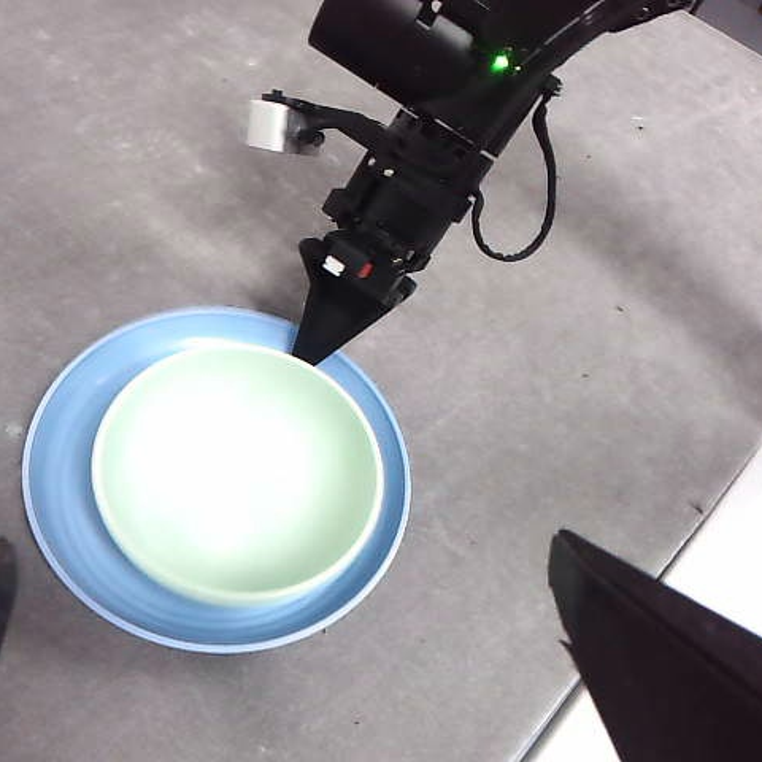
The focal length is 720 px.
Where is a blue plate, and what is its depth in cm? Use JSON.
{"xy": [81, 554], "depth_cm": 35.5}
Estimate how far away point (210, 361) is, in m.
0.385
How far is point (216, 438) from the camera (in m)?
0.399
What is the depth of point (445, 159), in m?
0.359
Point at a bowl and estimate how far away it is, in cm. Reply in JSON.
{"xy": [237, 469], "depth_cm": 39.4}
